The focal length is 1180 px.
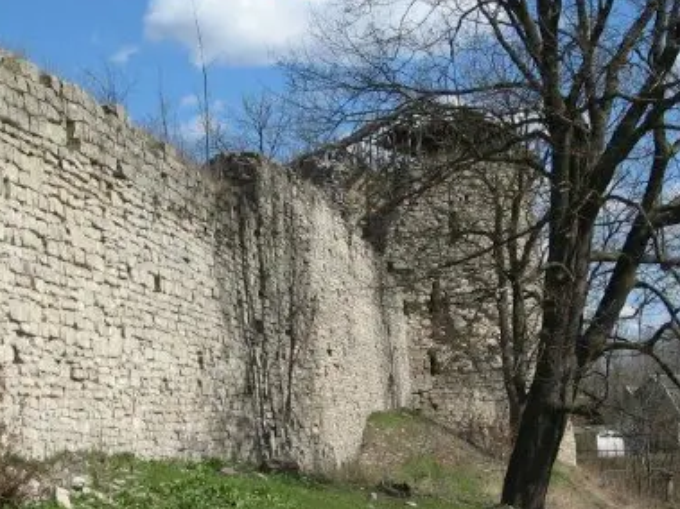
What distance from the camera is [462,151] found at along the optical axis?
15559mm

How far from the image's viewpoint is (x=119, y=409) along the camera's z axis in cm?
1287

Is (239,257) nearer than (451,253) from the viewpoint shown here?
Yes

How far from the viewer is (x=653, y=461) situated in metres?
32.0

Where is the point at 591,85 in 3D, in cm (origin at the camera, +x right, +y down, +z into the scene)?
(311, -208, 1486)

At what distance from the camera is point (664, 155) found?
15.5m

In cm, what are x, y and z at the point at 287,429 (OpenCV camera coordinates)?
(-79, 267, 1780)

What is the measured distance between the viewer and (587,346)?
16.0m

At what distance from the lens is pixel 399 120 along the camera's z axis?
48.9 ft

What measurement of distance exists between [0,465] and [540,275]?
1048cm

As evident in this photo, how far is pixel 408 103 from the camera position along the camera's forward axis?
48.5ft

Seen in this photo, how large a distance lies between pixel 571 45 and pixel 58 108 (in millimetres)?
6570

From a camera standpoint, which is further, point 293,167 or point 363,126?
point 293,167

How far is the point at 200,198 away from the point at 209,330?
178cm

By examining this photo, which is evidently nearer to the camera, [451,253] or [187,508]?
[187,508]

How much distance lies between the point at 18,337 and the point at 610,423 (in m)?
32.8

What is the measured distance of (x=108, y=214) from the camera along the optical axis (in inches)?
516

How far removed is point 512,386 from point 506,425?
259 centimetres

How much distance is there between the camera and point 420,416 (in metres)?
26.4

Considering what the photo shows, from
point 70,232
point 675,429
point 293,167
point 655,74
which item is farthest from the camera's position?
point 675,429

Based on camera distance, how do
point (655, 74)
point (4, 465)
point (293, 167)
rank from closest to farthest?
point (4, 465)
point (655, 74)
point (293, 167)

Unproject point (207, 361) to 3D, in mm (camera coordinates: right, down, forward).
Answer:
(-1744, 1404, 15380)

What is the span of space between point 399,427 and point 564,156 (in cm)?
1029
